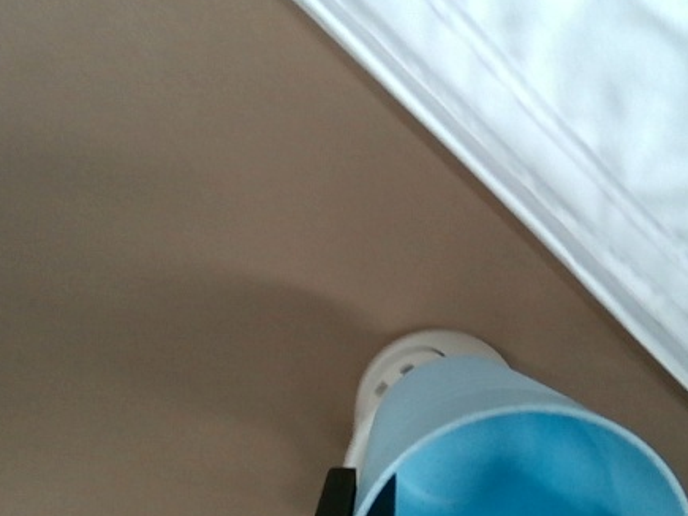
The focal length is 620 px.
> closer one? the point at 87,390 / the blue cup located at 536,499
The blue cup located at 536,499.
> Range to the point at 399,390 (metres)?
0.183 metres.
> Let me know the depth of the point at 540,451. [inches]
7.7 inches.
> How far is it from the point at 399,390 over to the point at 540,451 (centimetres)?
5.5 centimetres.
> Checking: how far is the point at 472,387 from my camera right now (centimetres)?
15.3 centimetres.
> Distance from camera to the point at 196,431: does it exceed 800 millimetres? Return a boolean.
False
